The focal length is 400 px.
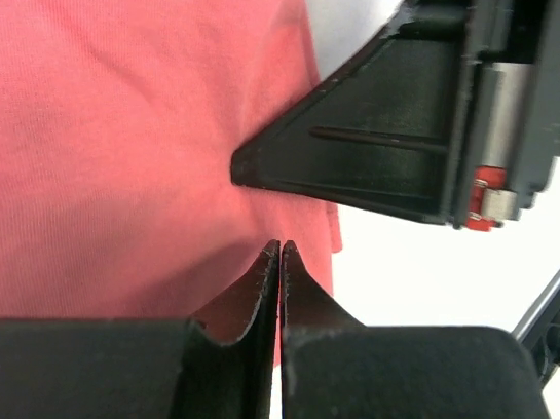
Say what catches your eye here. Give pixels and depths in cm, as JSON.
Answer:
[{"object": "red cloth", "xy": [118, 107], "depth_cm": 11.9}]

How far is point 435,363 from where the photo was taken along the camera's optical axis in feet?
0.104

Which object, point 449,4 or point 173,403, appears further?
point 449,4

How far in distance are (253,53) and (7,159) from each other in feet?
0.261

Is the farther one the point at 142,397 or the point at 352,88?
the point at 352,88

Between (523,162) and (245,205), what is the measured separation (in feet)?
0.295

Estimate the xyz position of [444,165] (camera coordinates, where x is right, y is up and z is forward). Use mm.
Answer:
(50, 13, 120)

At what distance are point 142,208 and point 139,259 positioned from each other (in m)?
0.016

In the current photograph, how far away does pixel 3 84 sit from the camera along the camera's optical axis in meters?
0.102

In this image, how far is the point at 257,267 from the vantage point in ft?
0.388

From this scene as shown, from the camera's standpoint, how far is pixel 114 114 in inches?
4.68

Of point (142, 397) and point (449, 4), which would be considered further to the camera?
point (449, 4)

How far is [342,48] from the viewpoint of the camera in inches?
7.47

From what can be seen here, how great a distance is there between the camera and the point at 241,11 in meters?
0.131

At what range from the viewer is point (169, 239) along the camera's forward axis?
0.432 feet

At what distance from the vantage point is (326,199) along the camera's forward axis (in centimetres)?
14.2

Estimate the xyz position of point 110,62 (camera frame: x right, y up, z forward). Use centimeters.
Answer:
(-4.8, 4.2, 11.6)

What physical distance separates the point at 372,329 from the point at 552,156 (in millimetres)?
97
